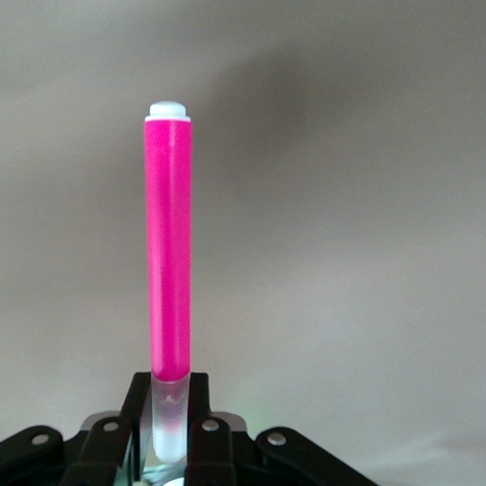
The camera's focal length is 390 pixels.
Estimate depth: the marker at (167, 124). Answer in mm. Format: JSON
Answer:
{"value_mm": 123}
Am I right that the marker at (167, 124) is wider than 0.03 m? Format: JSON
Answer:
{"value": false}
